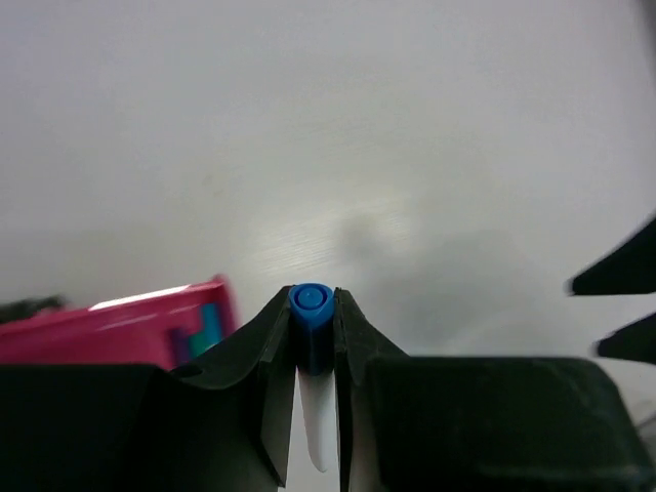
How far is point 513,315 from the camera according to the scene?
1.710 ft

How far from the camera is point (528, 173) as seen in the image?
0.55 m

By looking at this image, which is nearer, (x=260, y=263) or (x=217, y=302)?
(x=217, y=302)

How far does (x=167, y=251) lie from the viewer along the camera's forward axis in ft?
1.29

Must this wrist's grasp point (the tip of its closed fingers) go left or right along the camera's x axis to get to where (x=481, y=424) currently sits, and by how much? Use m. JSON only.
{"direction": "right", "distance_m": 0.018}

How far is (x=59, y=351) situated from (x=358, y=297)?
0.940 feet

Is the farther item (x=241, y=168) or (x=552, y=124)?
(x=552, y=124)

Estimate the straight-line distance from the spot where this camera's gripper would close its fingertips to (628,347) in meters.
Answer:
0.23

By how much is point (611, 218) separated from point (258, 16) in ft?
1.85

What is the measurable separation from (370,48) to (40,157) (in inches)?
14.63

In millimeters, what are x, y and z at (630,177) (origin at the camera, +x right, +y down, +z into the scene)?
(463, -106, 616)

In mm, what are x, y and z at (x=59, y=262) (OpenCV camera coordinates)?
(-247, 15, 361)

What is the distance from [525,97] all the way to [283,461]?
59.8cm

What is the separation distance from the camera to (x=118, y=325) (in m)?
0.27

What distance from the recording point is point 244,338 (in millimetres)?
93

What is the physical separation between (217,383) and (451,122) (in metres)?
0.52

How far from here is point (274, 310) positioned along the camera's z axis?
0.12 metres

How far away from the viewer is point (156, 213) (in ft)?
1.28

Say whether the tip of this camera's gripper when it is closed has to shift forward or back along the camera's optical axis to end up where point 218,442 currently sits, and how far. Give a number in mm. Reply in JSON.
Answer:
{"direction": "back", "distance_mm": 94}

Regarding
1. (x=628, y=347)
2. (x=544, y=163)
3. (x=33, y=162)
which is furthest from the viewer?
(x=544, y=163)

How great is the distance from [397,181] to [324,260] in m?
0.13

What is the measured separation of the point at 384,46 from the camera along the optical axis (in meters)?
0.49

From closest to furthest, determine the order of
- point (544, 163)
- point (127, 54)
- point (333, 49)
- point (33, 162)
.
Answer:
point (33, 162), point (127, 54), point (333, 49), point (544, 163)

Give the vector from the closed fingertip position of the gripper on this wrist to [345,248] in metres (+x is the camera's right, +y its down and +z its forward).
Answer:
(0.023, -0.016, 0.304)

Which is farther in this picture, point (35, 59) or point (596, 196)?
point (596, 196)

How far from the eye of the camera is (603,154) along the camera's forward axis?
600 mm

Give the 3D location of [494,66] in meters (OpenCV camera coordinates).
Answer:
(0.223, -0.247, 0.545)
